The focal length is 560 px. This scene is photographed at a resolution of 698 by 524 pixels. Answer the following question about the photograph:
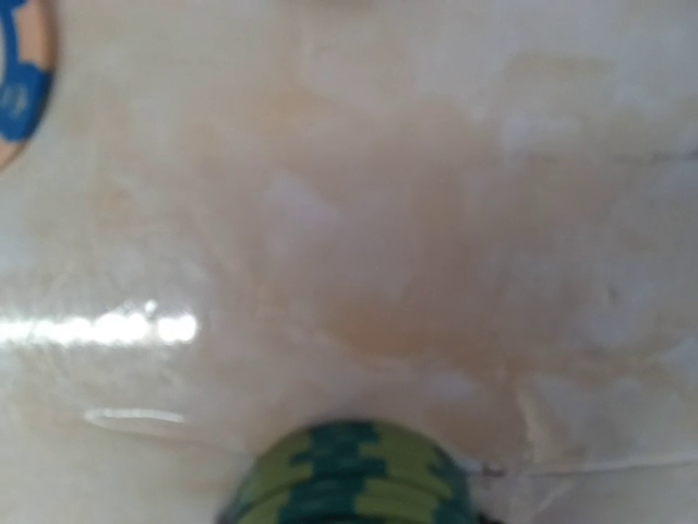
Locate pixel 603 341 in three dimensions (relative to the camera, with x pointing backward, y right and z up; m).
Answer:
(-0.081, 0.040, -0.012)

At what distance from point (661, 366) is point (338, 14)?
2.86 inches

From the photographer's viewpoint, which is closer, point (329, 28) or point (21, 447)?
point (329, 28)

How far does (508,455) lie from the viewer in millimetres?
87

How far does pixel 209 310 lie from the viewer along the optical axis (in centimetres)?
7.9

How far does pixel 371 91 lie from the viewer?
0.070m

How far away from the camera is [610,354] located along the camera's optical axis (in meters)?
0.081

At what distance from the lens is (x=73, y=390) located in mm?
84

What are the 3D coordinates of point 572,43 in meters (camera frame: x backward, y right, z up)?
(-0.068, 0.030, 0.029)

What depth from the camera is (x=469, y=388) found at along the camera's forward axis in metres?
0.083

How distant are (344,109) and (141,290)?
39 mm

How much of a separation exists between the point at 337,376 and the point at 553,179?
4.2 cm

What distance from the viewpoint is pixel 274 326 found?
0.080 meters

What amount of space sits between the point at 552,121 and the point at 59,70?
0.220 ft

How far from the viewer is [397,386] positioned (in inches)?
3.27

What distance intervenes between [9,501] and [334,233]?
0.081m

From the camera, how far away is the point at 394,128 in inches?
2.81

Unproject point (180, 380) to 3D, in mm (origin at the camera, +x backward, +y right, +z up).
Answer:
(-83, -25, -18)

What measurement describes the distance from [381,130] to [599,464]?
0.221 ft
